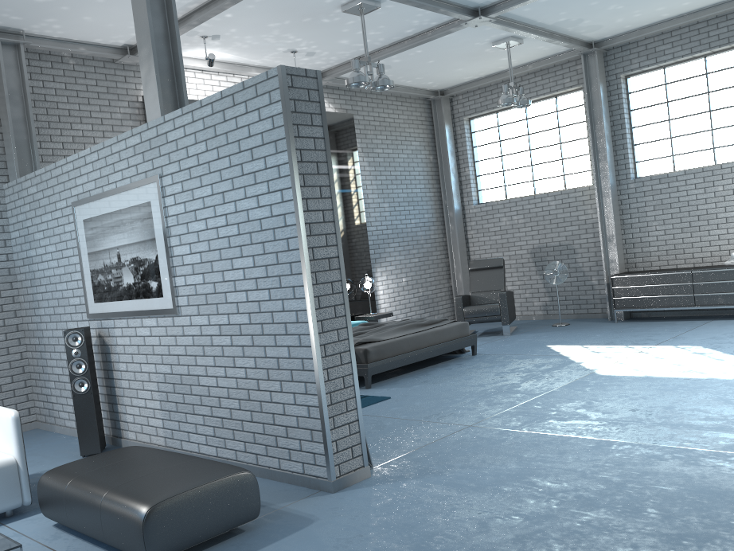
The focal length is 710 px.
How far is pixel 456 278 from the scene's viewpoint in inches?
481

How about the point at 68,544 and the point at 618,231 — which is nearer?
the point at 68,544

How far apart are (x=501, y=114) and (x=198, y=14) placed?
6.05m

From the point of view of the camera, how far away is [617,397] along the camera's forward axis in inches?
220

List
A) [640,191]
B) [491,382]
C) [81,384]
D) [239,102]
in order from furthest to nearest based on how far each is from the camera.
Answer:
[640,191]
[491,382]
[81,384]
[239,102]

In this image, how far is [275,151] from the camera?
4184 millimetres

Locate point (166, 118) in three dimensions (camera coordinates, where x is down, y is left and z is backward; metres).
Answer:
(-1.09, 1.39, -4.97)

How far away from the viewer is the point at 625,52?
9.99 m

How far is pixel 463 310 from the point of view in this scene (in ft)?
33.2

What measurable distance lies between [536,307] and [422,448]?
7036mm

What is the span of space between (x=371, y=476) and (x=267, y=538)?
96cm

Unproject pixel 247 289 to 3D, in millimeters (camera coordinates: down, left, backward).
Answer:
(89, 763, -4521)

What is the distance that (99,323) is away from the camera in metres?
6.06

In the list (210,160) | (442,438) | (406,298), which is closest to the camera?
(210,160)

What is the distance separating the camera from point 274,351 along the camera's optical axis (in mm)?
4394

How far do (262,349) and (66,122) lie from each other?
467 centimetres

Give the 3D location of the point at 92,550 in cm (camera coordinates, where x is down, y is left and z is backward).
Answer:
(144, 143, -370)

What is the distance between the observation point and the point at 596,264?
34.8 feet

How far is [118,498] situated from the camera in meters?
3.49

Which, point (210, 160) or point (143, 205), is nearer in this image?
point (210, 160)

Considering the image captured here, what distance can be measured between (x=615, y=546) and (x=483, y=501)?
85 centimetres

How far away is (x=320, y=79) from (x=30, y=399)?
16.4 ft

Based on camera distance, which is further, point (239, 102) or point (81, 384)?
point (81, 384)
